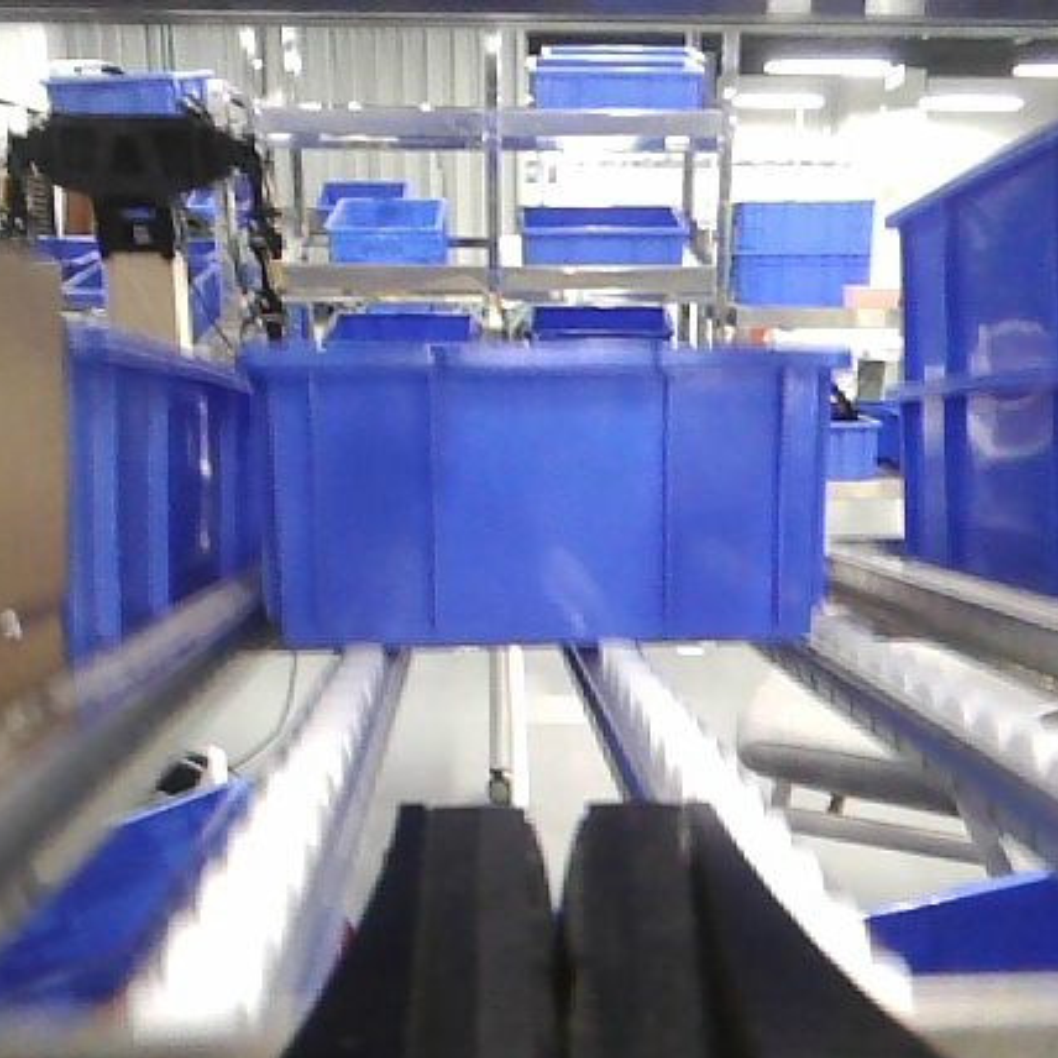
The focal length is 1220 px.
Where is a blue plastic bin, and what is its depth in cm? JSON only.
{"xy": [448, 480], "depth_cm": 70.2}
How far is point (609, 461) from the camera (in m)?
0.708
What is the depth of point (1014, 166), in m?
0.827
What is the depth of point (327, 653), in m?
0.715
